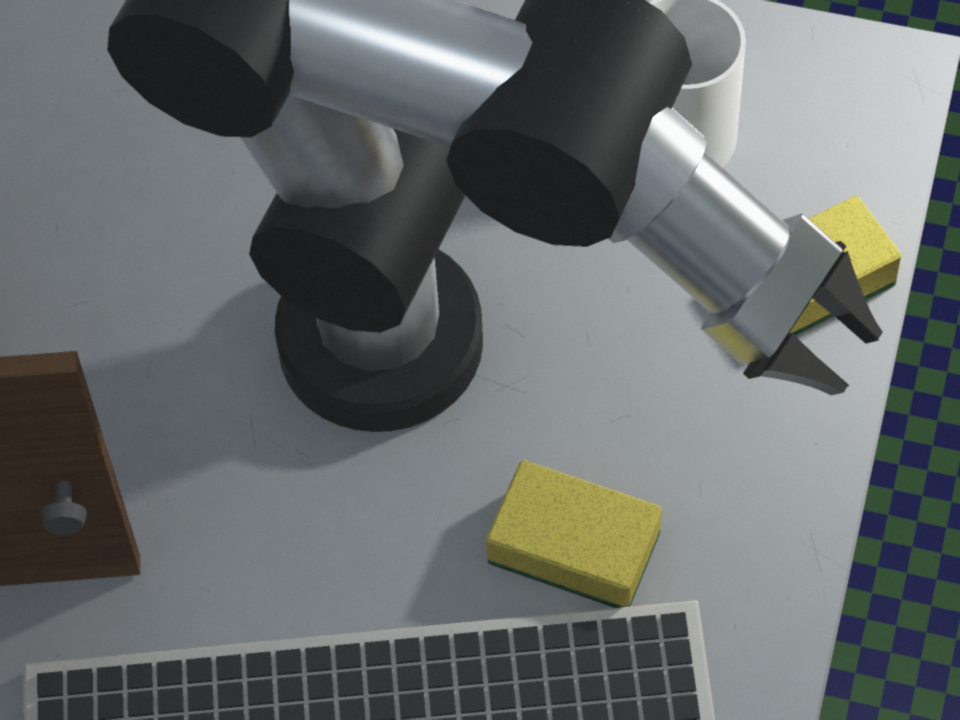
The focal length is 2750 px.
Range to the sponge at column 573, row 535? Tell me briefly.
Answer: Around 176 cm.
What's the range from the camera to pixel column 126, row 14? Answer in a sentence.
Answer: I'd say 154 cm.
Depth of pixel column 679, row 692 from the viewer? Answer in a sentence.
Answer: I'd say 173 cm.
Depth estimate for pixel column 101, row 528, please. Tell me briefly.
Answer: Roughly 173 cm.
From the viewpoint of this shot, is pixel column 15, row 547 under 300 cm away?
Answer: Yes.
